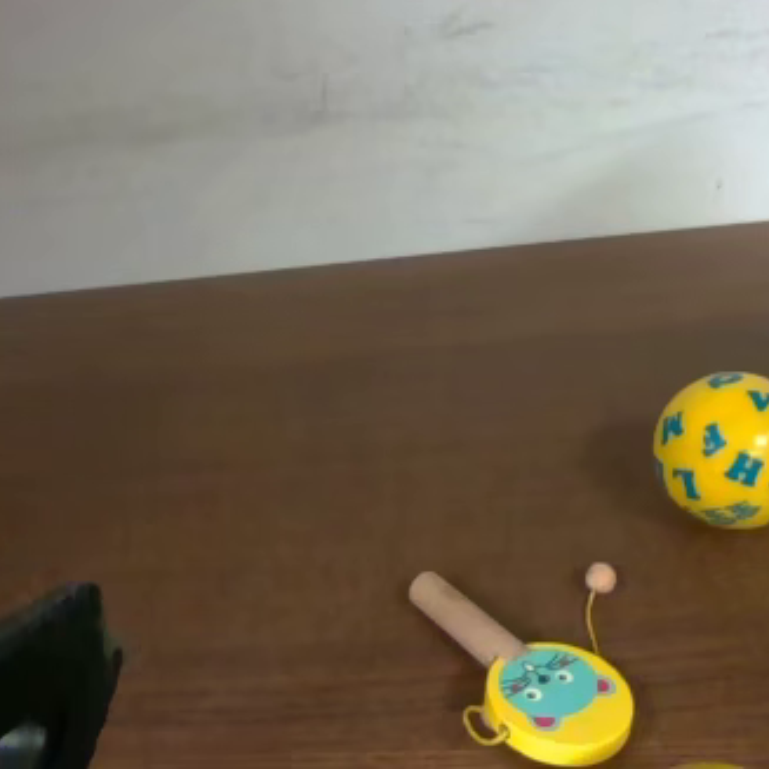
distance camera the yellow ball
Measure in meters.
0.298
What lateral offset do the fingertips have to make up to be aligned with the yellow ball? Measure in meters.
0.098 right
